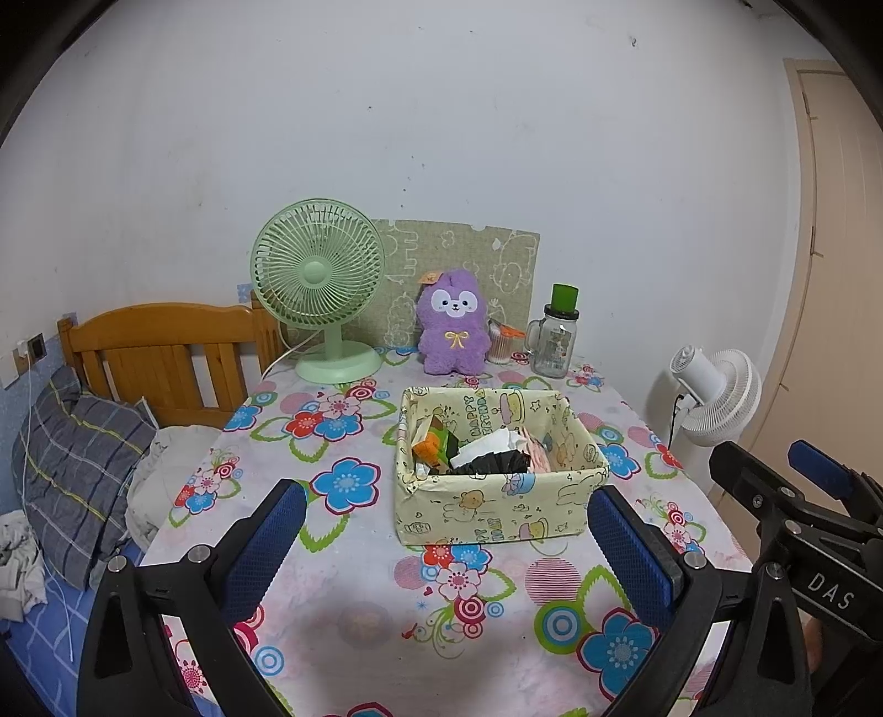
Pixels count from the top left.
Prompt: Need depth of the yellow cartoon-print fabric bin located at (519,506) from the camera. (in centimeters) Number only.
Response: 28.5

Prompt: Determine the physical width of the purple plush located at (455,342). (in centimeters) Number only.
Response: 12.4

Prompt: How far into the scene is the purple plush located at (455,342), counting from the camera? (in centimeters) Number only.
Response: 63.3

